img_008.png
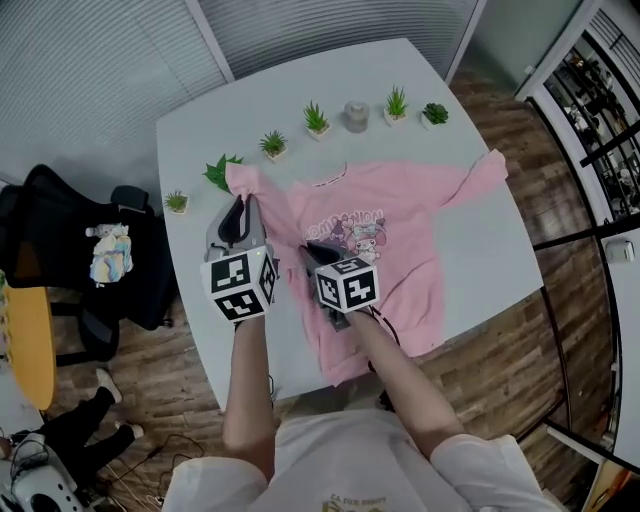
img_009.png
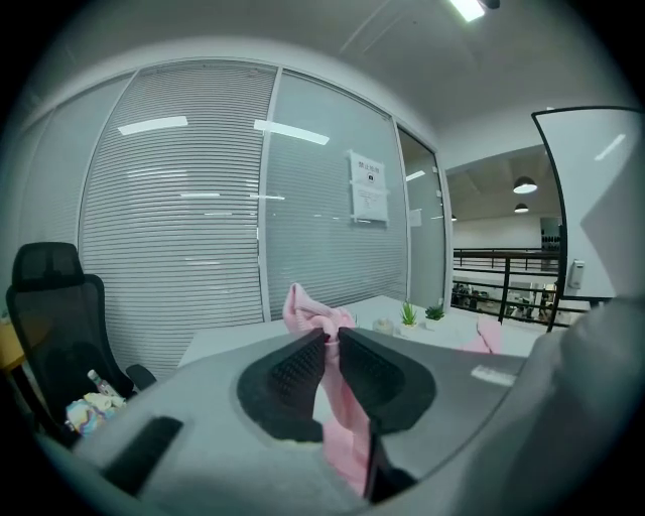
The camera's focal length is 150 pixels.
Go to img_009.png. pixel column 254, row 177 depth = 64.9 centimetres
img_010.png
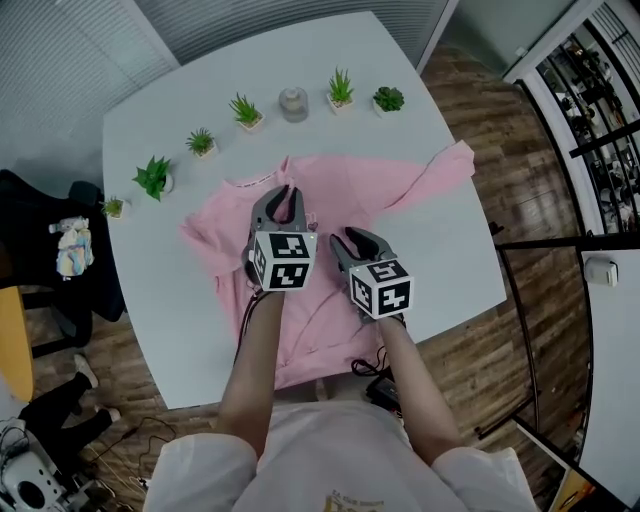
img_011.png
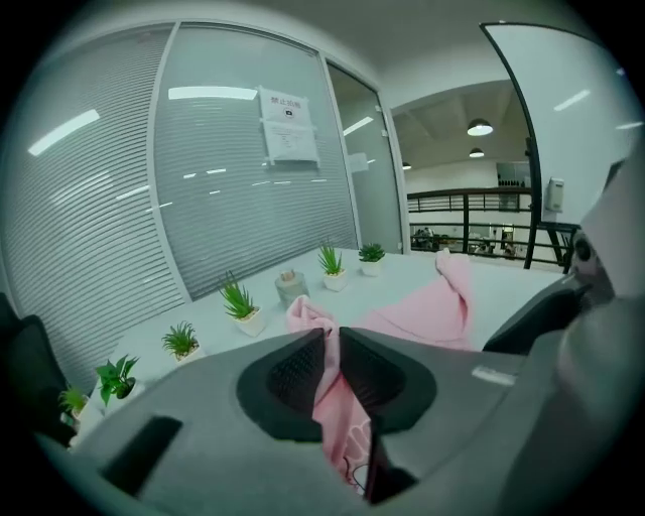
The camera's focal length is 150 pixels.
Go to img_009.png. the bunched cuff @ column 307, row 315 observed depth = 12.3 centimetres
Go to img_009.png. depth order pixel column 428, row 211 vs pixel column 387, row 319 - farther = pixel column 428, row 211
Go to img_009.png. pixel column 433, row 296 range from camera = 162.1 centimetres
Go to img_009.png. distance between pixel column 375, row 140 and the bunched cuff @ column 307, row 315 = 137.9 centimetres
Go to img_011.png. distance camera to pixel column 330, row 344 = 10.5 centimetres
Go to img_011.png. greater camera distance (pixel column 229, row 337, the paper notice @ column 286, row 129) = the paper notice @ column 286, row 129
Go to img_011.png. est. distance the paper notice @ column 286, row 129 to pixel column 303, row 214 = 49.1 centimetres
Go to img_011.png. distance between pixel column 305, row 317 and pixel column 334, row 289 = 25.6 centimetres
